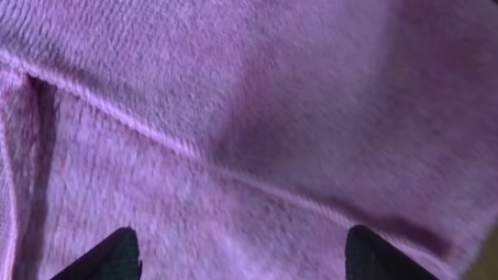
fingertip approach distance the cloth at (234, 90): 2.1 inches.
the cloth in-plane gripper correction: 0.0 inches left / 1.1 inches up.
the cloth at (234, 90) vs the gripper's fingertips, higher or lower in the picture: Higher.
